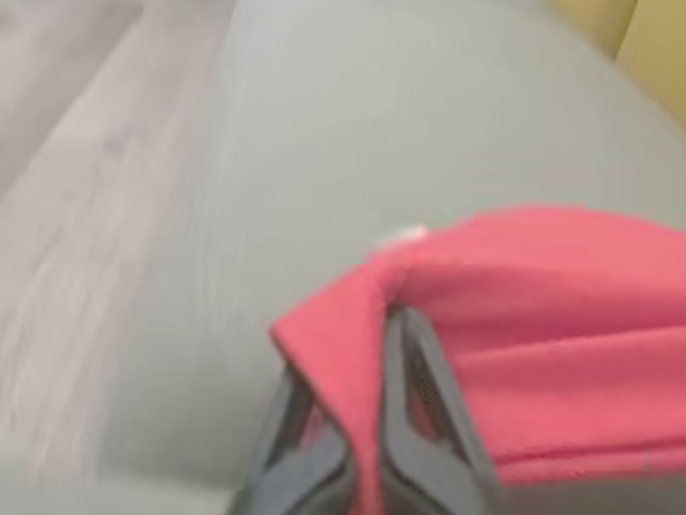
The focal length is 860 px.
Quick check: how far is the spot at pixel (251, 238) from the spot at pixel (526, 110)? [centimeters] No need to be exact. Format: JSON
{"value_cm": 38}
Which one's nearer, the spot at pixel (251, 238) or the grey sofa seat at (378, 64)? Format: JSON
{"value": "spot at pixel (251, 238)"}
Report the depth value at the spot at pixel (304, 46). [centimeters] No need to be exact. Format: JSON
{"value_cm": 85}
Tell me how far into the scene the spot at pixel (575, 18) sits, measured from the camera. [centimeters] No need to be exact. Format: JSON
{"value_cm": 164}
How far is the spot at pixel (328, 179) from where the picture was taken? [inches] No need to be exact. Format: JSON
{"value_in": 24}
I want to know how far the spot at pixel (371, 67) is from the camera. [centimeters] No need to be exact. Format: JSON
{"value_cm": 83}
